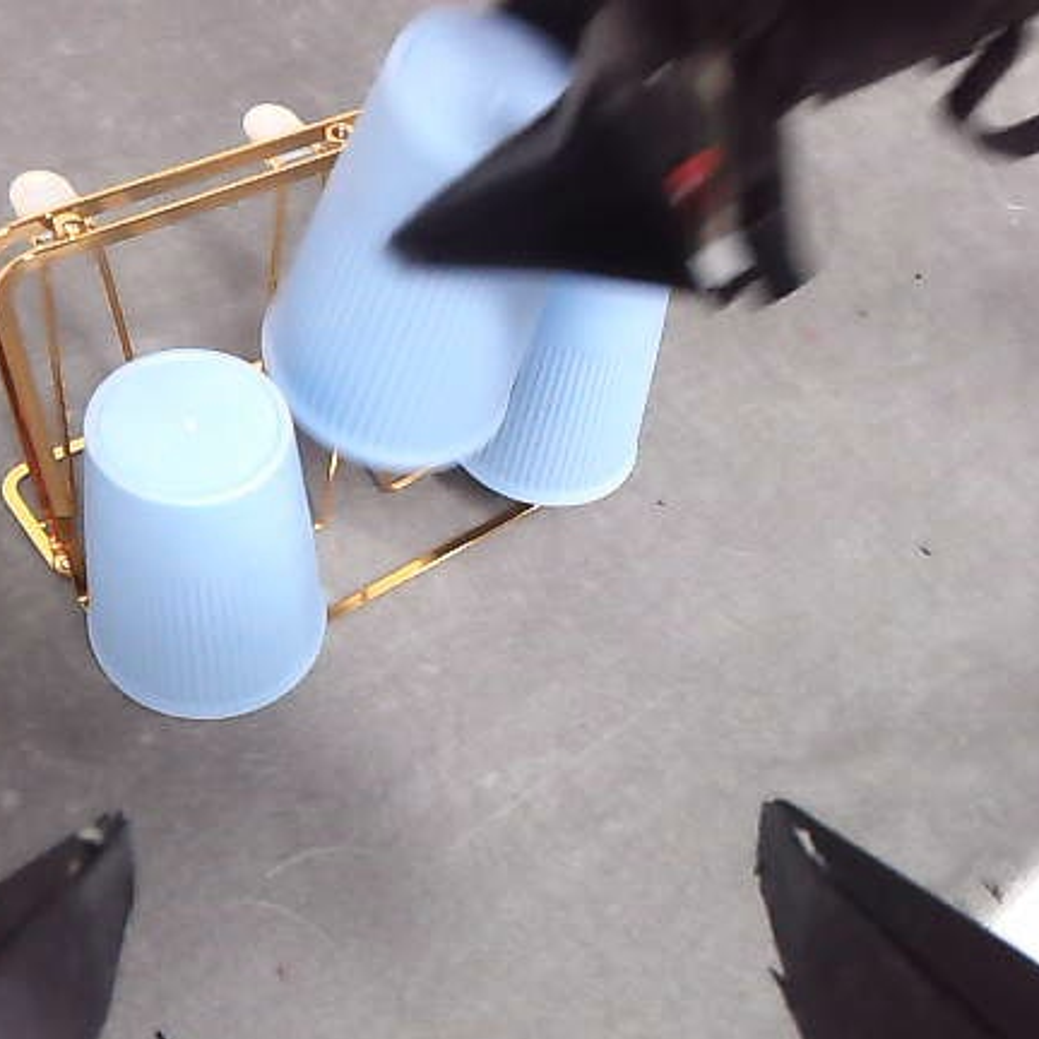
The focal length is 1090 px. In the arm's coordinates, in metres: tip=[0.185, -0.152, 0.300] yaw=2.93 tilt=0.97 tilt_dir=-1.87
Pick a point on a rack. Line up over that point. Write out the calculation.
Rack: pixel (25, 268)
Where the gripper would land: below the picture
Error right in the picture ≈ -0.106 m
Error up in the picture ≈ 0.197 m
Picture right, in the arm's axes = (cos(yaw), sin(yaw)) = (cos(2.93), sin(2.93)) = (-0.978, 0.210)
Picture up, in the arm's axes = (-sin(yaw), cos(yaw)) = (-0.210, -0.978)
Move = error right × picture right + error up × picture up = -0.106 × (-0.978, 0.210) + 0.197 × (-0.210, -0.978) = (0.062, -0.215) m
Target = tip + move = (0.185, -0.152) + (0.062, -0.215) = (0.247, -0.367) m
Length of the move = √(0.062² + (-0.215)²) = 0.224 m
Lined up before moving (within 0.02 m)? 0.224 ≥ 0.02, so no
